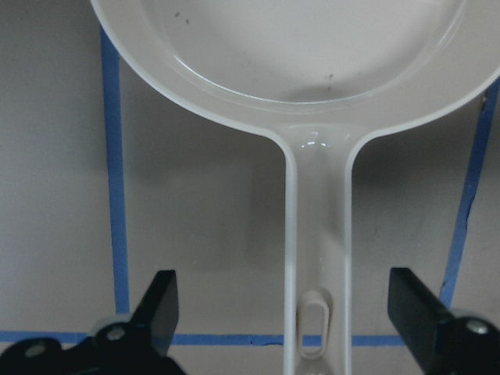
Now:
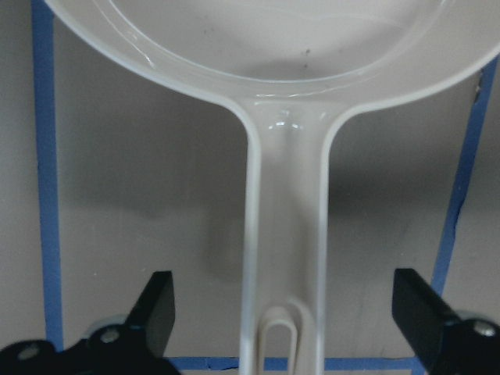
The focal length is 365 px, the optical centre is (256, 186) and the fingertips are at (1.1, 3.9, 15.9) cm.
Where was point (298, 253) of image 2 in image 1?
[326, 249]
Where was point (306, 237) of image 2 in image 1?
[333, 237]
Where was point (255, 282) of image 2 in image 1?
[295, 272]
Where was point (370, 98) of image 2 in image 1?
[385, 122]
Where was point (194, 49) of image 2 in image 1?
[236, 82]
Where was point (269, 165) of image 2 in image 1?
[303, 178]
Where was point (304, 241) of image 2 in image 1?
[331, 240]
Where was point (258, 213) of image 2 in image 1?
[296, 219]
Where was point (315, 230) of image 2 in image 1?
[341, 232]
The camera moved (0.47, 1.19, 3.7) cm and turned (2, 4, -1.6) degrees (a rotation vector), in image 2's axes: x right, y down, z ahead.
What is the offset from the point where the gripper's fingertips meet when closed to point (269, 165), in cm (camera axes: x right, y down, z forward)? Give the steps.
In image 1: (303, 178)
Lens distortion: small
Without the rotation = (303, 178) rotated by (-2, -4, 1.6) degrees = (277, 192)
Disparity in y = 192 - 165 = 27 px
Pixels from centre = 192 - 186 = 6 px
Depth = (focal length · move down - pixels from centre · move ahead) / disparity = (365 · 1.19 - 6 · 3.7) / 27 = (434.35 - 22.2) / 27 = 412.15 / 27 = 15.3 cm
Right of the camera = (x - centre x) · depth / focal length = (269 - 256) · 15.3 / 365 = 0.5 cm
Down from the camera = (y - centre y) · depth / focal length = (165 - 186) · 15.3 / 365 = -0.9 cm
Offset = (right, down, depth) - fingertips = (0.5, -0.9, 15.3) - (1.1, 3.9, 15.9) = (-0.6, -4.8, -0.6) cm
Between the fingers? no
